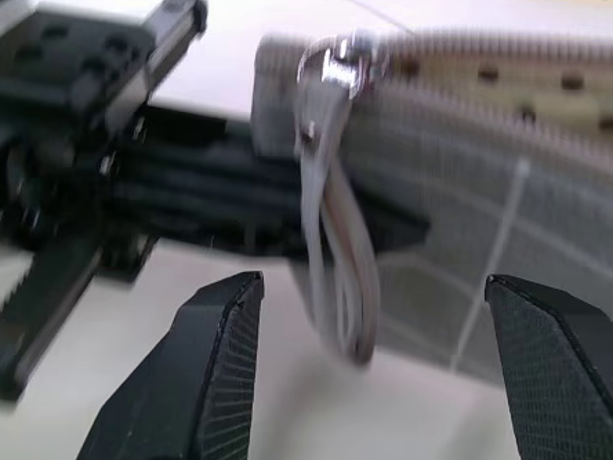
Q1. From where the camera sits, does pixel column 341, row 419 lie nearer than pixel column 303, row 83?
A1. No

Q2. is pixel column 575, row 434 closer than 5 cm to the camera
A2. No

Q3. From the camera, how far is pixel column 563, row 379?
A3. 7.0 cm

Q4. Tell me the distance between the camera and pixel column 130, row 98.
A4. 12.7 cm

